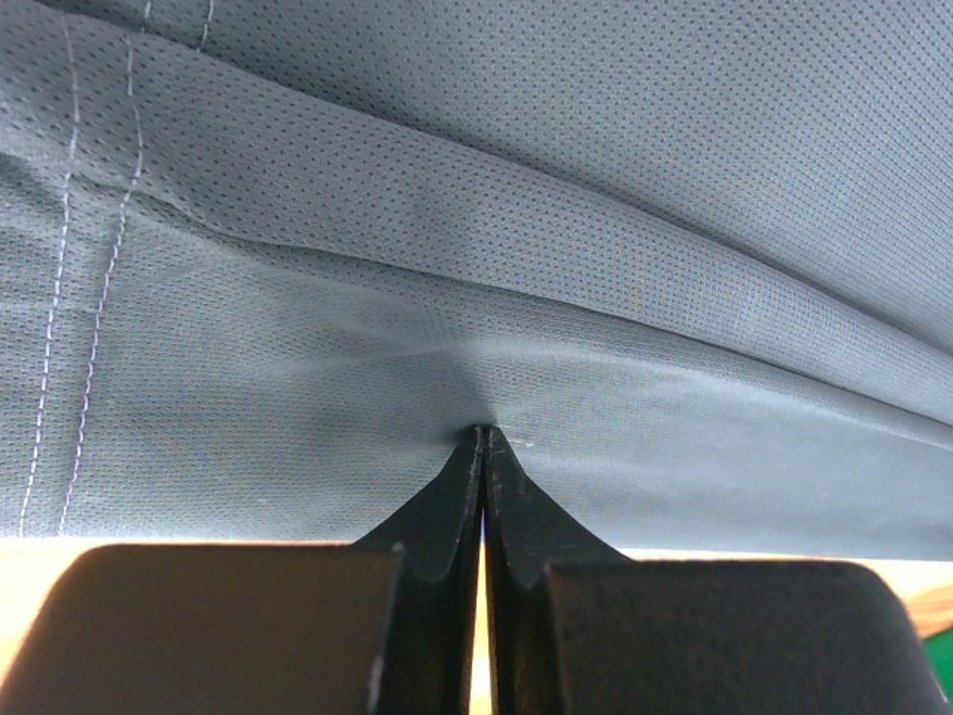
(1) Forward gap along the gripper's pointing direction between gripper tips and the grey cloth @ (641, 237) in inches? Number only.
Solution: 0.3
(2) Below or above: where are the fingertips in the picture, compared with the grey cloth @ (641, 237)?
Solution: below
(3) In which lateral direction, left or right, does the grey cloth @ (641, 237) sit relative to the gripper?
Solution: right
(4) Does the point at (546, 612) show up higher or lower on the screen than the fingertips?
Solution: lower
